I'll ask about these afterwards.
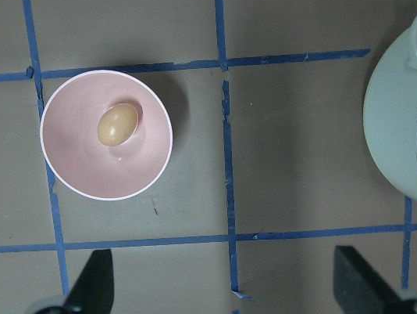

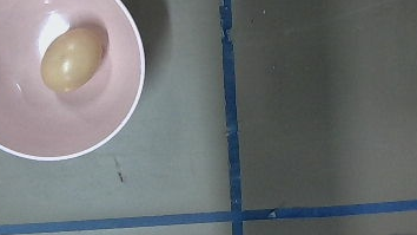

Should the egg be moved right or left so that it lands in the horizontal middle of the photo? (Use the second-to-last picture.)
Right.

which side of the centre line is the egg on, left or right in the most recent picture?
Left.

